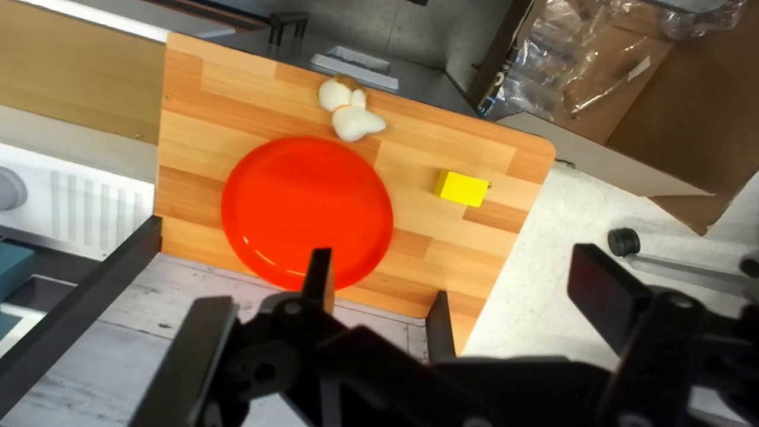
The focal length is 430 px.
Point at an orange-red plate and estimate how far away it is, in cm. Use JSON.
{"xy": [308, 207], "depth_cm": 47.9}
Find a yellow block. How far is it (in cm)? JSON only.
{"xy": [462, 188], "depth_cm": 43.8}
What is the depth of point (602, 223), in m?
1.005
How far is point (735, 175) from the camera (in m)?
0.608
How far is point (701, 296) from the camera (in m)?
1.106
